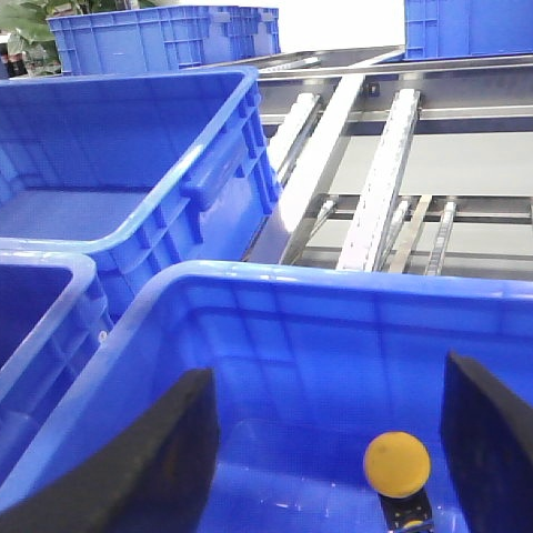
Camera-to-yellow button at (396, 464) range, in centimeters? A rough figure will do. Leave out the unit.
32
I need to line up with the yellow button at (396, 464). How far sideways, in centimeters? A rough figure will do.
right by 4
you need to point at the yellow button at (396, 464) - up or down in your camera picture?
down
